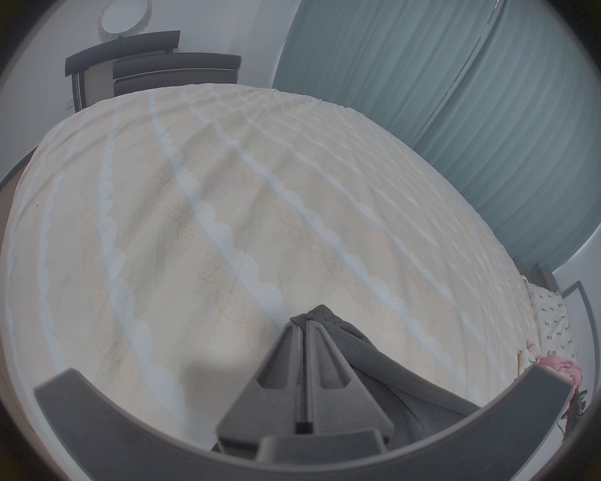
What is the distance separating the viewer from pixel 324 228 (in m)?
0.153

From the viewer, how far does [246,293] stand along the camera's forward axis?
0.323 ft

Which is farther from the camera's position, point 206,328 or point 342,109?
point 342,109

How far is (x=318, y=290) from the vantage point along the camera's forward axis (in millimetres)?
116

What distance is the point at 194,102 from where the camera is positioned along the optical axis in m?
0.249

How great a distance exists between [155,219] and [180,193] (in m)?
0.032

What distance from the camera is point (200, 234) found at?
0.358 ft

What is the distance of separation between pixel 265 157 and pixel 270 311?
0.174 meters

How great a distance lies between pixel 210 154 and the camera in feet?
0.527

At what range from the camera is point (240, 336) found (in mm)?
84

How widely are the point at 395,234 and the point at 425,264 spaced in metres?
0.056

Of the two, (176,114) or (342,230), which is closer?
(342,230)

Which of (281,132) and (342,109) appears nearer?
(281,132)

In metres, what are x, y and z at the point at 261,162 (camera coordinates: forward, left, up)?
(0.181, 0.045, 0.090)

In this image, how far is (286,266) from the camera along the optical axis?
11.9cm

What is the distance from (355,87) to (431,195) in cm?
139.2

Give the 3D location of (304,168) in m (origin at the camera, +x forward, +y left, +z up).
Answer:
(0.202, -0.004, 0.091)

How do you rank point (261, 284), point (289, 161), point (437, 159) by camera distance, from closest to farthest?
point (261, 284), point (289, 161), point (437, 159)

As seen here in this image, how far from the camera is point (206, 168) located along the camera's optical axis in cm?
14.7

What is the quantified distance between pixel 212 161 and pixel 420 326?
0.263 metres

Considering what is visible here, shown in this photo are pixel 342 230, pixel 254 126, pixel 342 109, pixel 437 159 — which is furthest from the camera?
pixel 437 159

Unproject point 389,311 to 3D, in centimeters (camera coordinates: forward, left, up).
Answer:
(12.4, -7.4, -6.0)

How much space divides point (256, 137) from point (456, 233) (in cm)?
44.1
